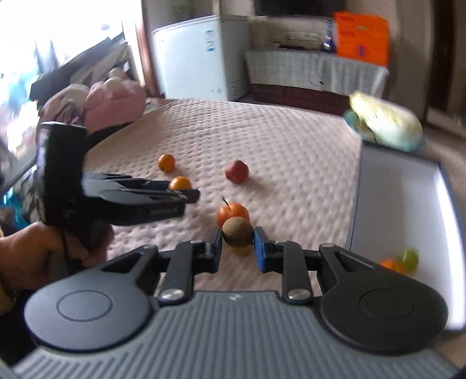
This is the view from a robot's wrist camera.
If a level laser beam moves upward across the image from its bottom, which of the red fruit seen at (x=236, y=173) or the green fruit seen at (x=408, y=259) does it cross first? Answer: the green fruit
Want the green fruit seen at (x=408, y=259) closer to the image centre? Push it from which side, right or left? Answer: right
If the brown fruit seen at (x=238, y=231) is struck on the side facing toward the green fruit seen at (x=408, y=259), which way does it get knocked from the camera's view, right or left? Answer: left
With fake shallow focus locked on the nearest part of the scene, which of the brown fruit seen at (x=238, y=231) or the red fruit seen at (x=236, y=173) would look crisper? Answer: the brown fruit
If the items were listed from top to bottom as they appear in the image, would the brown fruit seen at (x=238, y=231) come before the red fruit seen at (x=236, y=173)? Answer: no
